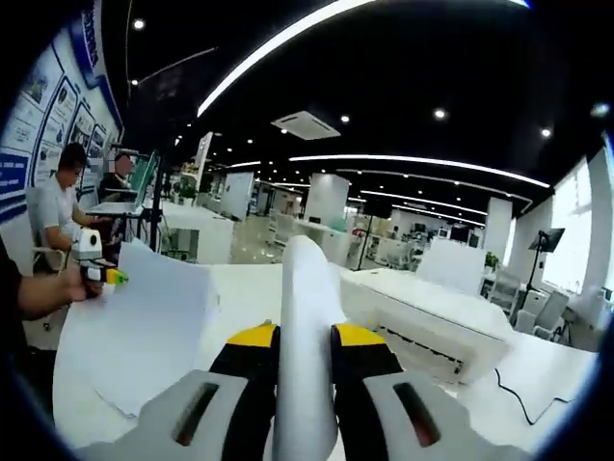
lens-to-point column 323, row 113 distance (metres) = 2.9
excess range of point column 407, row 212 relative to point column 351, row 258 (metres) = 1.2
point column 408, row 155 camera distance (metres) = 3.6
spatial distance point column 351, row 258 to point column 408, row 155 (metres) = 2.5
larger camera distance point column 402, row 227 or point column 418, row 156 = point column 402, row 227
